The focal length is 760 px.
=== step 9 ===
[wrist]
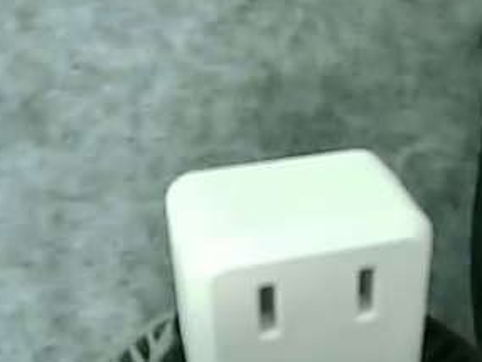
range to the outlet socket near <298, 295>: 91 mm
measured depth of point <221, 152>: 126 mm
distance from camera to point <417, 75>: 125 mm
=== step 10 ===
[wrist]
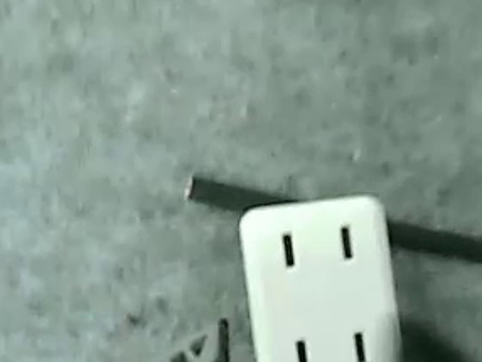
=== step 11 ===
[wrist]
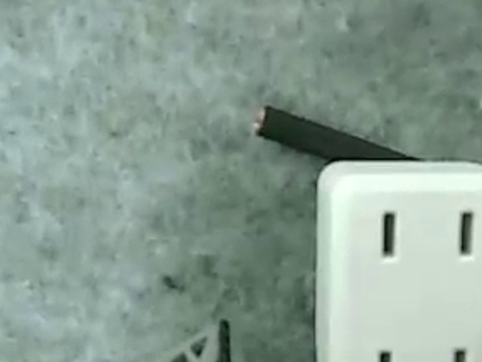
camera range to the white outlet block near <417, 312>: 116 mm
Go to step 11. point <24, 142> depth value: 132 mm
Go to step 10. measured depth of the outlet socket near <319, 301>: 153 mm
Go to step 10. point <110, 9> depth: 182 mm
